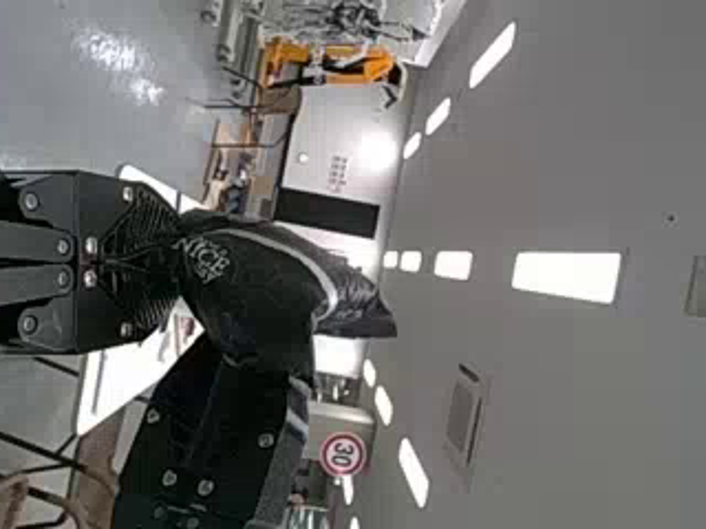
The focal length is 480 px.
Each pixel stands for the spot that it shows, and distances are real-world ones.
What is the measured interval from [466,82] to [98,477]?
5.76 m

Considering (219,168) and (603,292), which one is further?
(219,168)

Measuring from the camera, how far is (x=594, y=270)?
8.989 ft

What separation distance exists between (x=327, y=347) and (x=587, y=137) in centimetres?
693.8

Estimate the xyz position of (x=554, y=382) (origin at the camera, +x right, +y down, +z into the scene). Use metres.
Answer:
(1.219, 0.716, 2.929)

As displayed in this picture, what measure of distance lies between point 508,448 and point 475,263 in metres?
1.80

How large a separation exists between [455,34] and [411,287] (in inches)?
146.47

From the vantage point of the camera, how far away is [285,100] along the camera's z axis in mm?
4397

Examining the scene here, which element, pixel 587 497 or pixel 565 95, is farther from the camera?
pixel 565 95

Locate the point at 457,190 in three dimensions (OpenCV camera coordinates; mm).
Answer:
(1194, -851, 5517)

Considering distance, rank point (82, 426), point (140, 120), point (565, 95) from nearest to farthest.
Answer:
1. point (82, 426)
2. point (140, 120)
3. point (565, 95)

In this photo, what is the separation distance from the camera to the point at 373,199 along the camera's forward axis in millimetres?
8993

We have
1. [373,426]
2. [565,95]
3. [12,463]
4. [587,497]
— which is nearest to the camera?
[12,463]

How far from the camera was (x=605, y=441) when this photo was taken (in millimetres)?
2397

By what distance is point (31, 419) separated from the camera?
2111 mm

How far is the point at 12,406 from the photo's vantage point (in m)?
1.96

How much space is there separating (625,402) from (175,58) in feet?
11.01

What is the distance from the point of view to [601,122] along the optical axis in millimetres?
2939

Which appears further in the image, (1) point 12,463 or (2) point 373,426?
(2) point 373,426

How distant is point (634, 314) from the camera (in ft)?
7.75

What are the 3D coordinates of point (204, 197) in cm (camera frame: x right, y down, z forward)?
(-134.5, -60.8, 425.2)

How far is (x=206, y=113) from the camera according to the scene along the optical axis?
4.02 m

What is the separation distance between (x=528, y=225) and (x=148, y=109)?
9.094 ft
